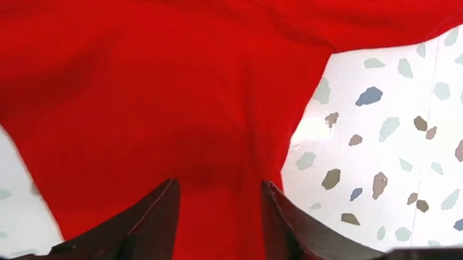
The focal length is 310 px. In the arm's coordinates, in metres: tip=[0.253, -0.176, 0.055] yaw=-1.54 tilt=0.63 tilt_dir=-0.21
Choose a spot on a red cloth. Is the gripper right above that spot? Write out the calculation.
Red cloth: pixel (140, 65)
Spot straight below the gripper: (209, 159)
Gap right in the image ≈ -0.037 m
Gap up in the image ≈ 0.056 m
Image right, in the arm's axes = (cos(yaw), sin(yaw)) = (cos(-1.54), sin(-1.54)) = (0.031, -1.000)
Image up, in the arm's axes = (-sin(yaw), cos(yaw)) = (1.000, 0.031)
Move = gap right × image right + gap up × image up = -0.037 × (0.031, -1.000) + 0.056 × (1.000, 0.031) = (0.055, 0.039) m
Target = tip + move = (0.253, -0.176) + (0.055, 0.039) = (0.308, -0.137) m
Distance to move = √(0.055² + 0.039²) = 0.067 m
Lined up (within 0.02 m)? 0.067 ≥ 0.02, so no
